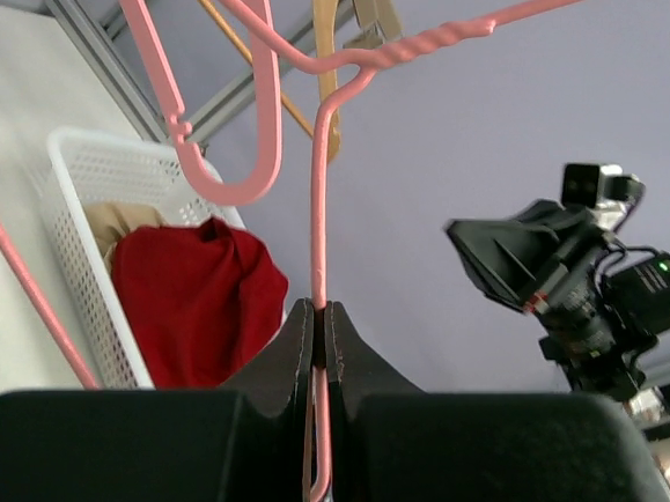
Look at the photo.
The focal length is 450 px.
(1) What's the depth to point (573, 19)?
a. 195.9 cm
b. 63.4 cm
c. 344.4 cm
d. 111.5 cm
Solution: b.
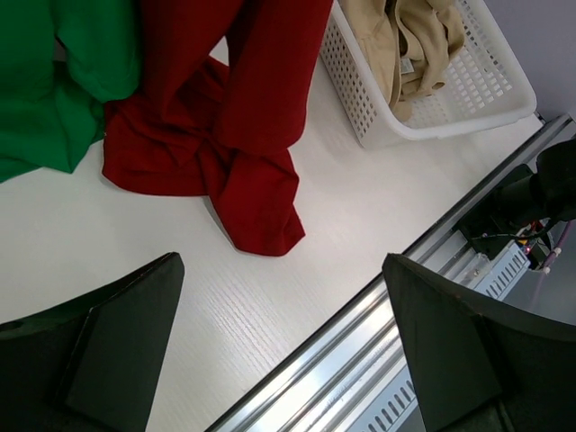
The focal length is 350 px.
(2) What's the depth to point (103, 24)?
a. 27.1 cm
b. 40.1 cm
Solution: a.
